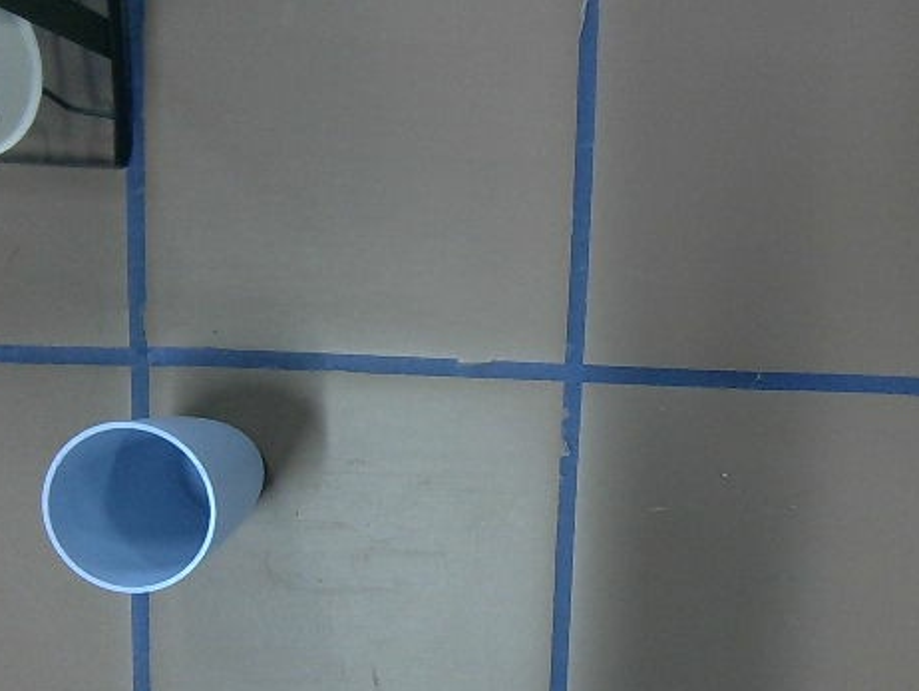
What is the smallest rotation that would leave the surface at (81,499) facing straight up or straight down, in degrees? Around 85°
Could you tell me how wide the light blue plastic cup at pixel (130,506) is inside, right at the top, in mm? Around 73 mm
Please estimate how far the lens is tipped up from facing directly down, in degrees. Around 7°
